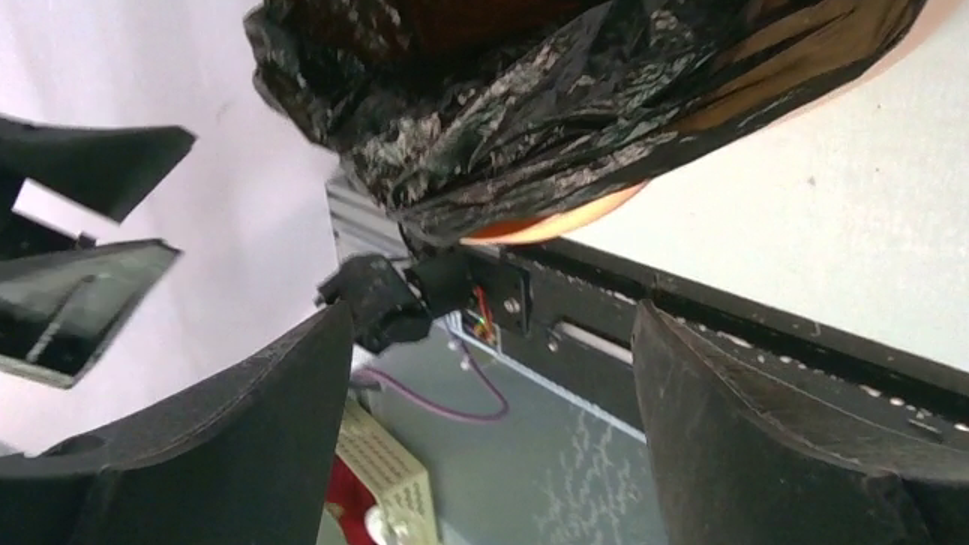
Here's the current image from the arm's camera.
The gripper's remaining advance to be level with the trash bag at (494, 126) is 6.3 cm.
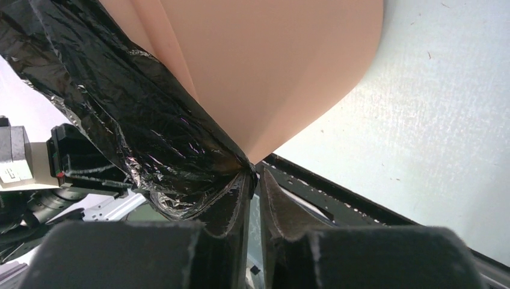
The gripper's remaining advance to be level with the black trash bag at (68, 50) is 2.5 cm.
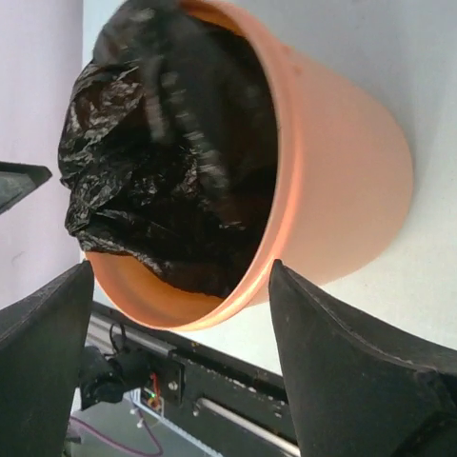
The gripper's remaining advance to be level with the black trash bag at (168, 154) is 19.4 cm.
